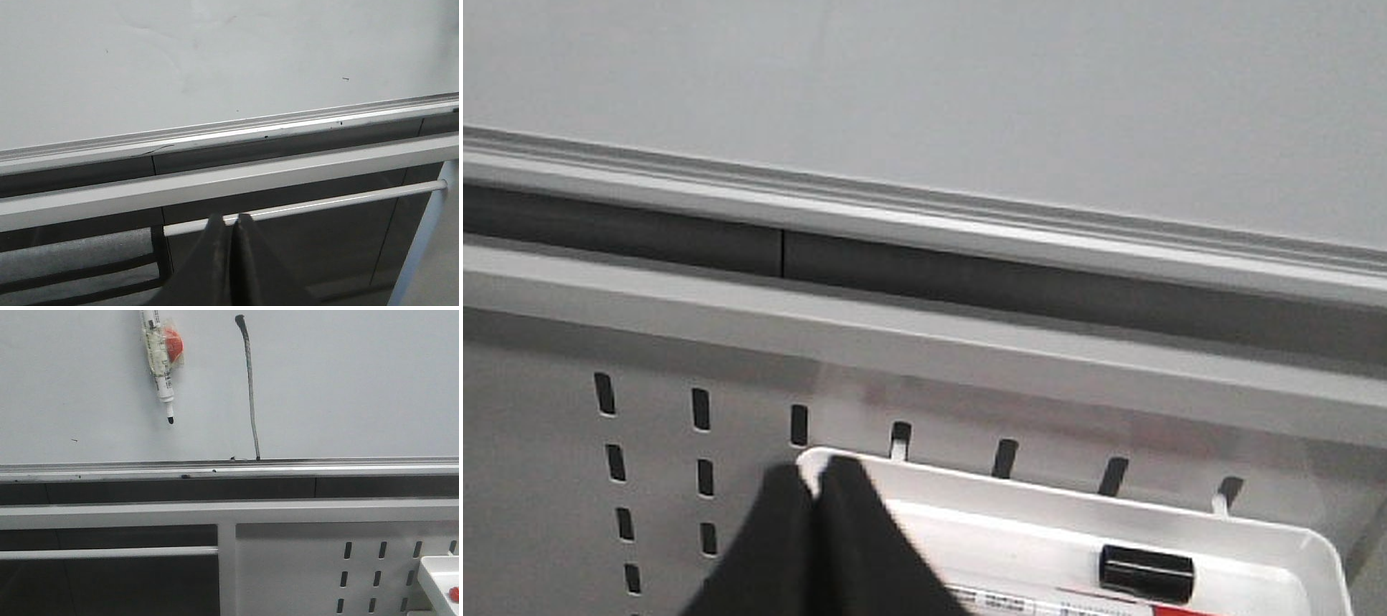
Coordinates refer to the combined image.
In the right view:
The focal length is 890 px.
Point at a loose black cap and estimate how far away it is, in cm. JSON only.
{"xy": [1145, 571], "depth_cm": 34.4}
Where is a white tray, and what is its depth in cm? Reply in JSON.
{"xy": [1306, 567], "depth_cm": 34.2}
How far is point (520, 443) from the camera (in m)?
0.397
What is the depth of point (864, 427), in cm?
35.8
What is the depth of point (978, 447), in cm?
35.4
